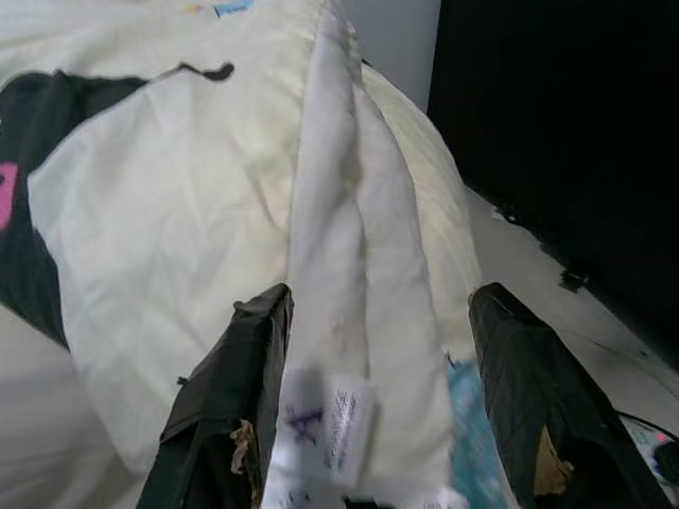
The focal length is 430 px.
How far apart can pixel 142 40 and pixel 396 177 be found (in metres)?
0.215

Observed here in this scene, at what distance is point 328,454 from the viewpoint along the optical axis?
6.87 inches

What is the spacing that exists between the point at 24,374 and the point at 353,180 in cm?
22.9

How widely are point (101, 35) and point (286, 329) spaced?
315mm

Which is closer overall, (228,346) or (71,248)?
(228,346)

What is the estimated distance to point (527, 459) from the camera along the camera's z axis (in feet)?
0.248

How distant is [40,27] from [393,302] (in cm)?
34.5

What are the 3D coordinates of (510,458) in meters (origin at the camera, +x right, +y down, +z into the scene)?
(0.033, 0.040, 0.081)

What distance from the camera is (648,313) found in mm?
798

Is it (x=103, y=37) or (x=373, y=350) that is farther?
(x=103, y=37)

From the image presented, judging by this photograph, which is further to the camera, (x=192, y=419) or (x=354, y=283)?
(x=354, y=283)

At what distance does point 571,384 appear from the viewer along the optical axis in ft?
0.232

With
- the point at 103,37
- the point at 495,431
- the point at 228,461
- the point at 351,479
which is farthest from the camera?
the point at 103,37

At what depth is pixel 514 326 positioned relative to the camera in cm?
8.5

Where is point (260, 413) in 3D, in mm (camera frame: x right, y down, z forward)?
(-13, 28, 73)

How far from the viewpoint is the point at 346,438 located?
0.176 metres

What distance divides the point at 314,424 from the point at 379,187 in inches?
5.31

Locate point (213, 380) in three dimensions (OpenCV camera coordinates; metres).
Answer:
(-0.021, 0.023, 0.073)

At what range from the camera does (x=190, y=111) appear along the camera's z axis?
0.229 m

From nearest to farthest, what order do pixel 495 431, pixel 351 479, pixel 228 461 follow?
1. pixel 228 461
2. pixel 495 431
3. pixel 351 479

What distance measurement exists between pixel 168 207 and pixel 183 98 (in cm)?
7.8

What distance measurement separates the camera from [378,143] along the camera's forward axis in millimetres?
267

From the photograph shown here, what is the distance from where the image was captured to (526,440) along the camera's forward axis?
0.076 m
